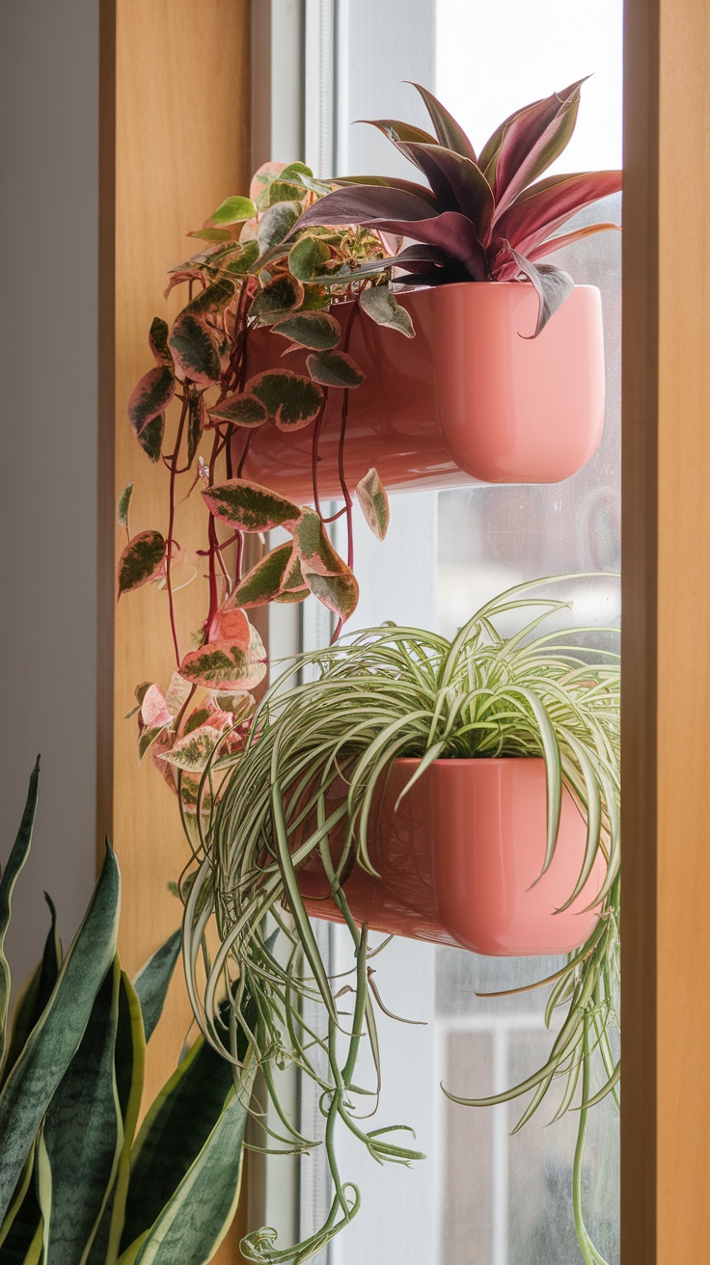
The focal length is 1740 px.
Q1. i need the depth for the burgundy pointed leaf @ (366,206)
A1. ~1089 millimeters

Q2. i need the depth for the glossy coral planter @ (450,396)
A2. ~1070 millimeters

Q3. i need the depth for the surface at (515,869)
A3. ~1007 millimeters

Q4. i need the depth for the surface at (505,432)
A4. ~1055 millimeters

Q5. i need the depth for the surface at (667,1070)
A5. ~886 millimeters

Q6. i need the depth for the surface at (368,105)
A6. ~1594 millimeters

